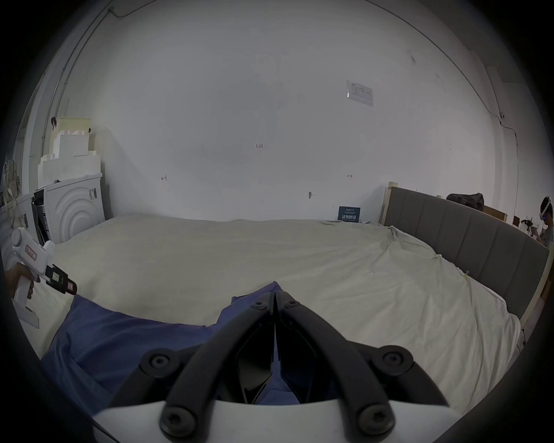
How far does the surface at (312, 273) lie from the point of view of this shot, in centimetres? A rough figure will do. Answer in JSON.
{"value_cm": 50}

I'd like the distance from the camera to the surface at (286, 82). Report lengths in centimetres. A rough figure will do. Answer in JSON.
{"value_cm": 80}

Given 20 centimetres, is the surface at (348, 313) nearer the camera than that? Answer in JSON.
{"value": false}

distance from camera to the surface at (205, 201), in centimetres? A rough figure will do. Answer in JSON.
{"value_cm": 99}

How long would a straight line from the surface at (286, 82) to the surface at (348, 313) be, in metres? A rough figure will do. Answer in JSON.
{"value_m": 1.21}

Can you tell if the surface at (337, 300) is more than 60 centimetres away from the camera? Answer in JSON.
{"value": false}

